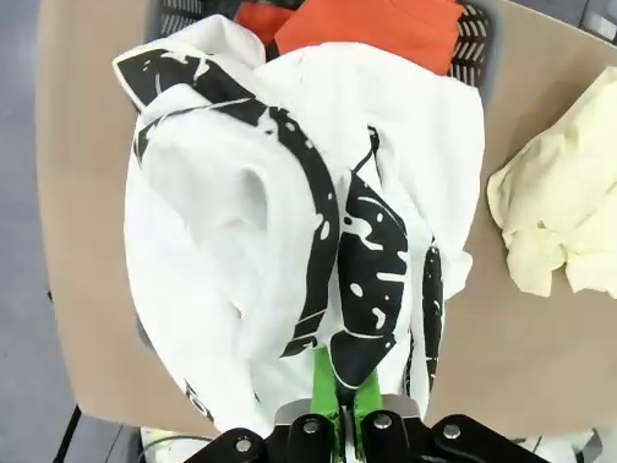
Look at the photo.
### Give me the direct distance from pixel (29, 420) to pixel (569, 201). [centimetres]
238.0 cm

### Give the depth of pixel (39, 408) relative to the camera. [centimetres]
173.6 cm

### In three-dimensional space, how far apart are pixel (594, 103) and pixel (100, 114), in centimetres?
45.8 cm

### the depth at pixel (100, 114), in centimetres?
37.8 cm

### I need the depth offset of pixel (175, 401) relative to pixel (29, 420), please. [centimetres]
-123.4 cm

